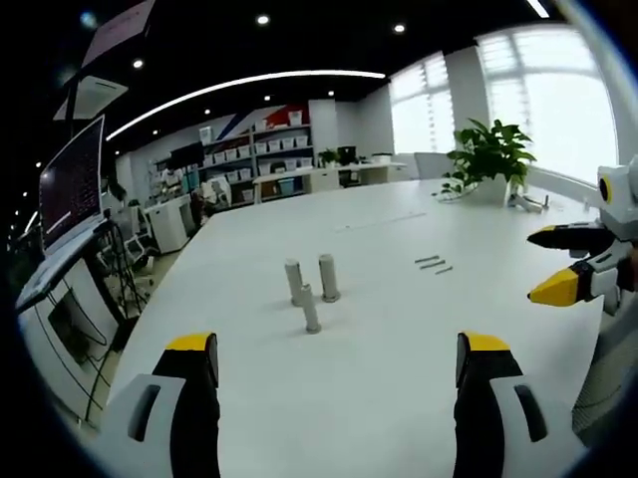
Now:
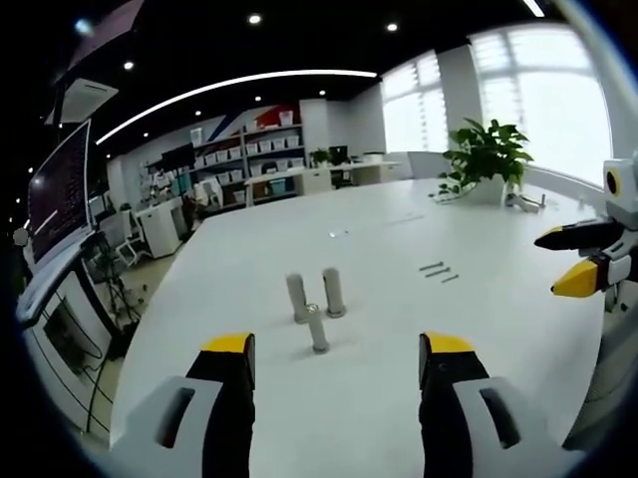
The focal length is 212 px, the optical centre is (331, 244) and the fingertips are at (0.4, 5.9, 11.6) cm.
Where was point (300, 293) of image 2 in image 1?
[298, 279]
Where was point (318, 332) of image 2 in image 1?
[311, 314]
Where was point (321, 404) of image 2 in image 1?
[310, 379]
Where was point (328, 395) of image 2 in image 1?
[317, 371]
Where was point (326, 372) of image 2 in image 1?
[318, 351]
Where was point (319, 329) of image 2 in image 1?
[312, 308]
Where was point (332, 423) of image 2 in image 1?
[318, 398]
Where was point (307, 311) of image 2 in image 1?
[300, 292]
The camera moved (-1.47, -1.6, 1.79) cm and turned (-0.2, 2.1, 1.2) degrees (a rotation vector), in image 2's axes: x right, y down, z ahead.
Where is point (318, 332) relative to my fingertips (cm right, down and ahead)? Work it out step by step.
In image 1: (311, 314)
Lens distortion: too large to triangulate
Estimated depth ~ 20.4 cm
Right of the camera ~ -1.4 cm
Down from the camera ~ 9.0 cm
Offset = (right, down, depth) - fingertips = (-1.4, 9.0, 20.4) - (0.4, 5.9, 11.6) = (-1.8, 3.1, 8.8) cm
Between the fingers? no
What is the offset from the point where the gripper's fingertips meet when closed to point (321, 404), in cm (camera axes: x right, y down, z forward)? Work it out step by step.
In image 1: (310, 379)
Lens distortion: too large to triangulate
Estimated depth ~ 15.3 cm
Right of the camera ~ -0.9 cm
Down from the camera ~ 14.8 cm
Offset = (right, down, depth) - fingertips = (-0.9, 14.8, 15.3) - (0.4, 5.9, 11.6) = (-1.3, 8.9, 3.7) cm
Between the fingers? no
